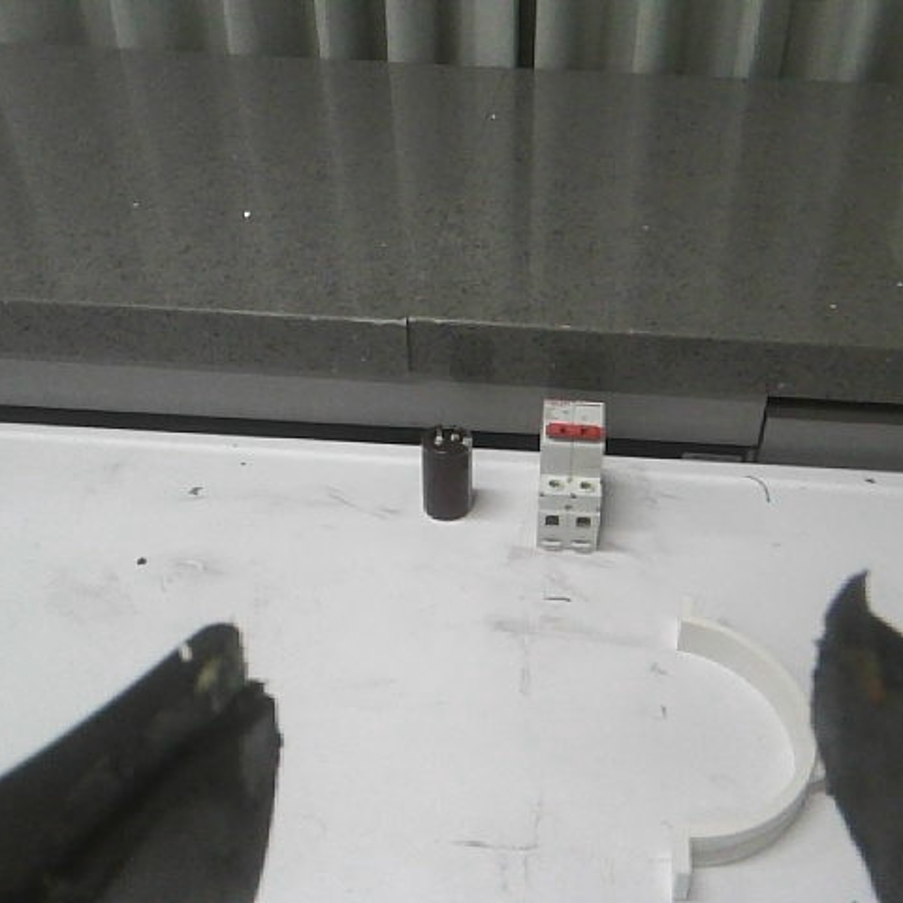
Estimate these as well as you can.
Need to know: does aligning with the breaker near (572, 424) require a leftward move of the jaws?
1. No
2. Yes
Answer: 1
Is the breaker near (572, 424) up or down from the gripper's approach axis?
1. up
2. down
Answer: 2
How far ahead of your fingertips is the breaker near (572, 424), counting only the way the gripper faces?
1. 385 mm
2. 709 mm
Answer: 1
